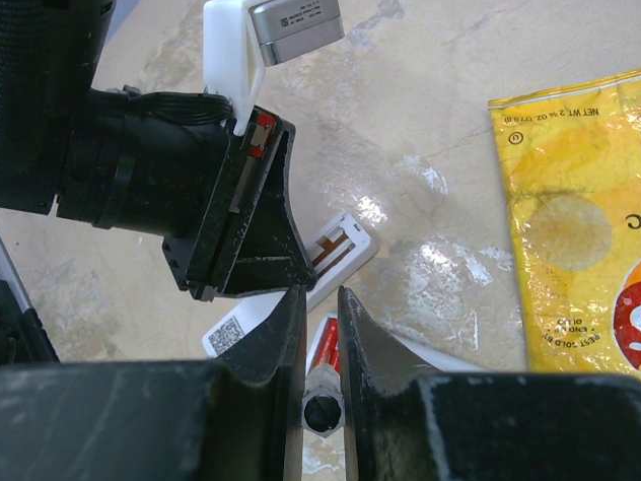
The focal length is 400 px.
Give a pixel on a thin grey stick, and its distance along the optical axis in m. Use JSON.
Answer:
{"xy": [325, 409], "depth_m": 0.105}

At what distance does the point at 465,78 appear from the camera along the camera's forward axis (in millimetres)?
299

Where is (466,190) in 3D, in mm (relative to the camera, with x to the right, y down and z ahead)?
(101, -35, 274)

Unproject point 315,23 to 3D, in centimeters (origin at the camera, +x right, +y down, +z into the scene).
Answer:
(-0.2, -9.2, 17.0)

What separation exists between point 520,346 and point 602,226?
8.2 centimetres

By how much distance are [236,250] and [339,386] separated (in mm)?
109

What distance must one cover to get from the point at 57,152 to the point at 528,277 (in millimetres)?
238

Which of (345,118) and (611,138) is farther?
(345,118)

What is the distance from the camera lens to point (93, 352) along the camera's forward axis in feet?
1.238

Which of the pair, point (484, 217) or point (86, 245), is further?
point (86, 245)

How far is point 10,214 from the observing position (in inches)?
20.02

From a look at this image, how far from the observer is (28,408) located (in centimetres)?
3.2

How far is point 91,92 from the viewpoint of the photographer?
0.512 ft

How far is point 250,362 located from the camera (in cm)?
7.9

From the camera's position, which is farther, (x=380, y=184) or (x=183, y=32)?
(x=183, y=32)

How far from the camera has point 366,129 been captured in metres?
0.323

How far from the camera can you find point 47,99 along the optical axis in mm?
128

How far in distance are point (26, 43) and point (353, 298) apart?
0.116 metres
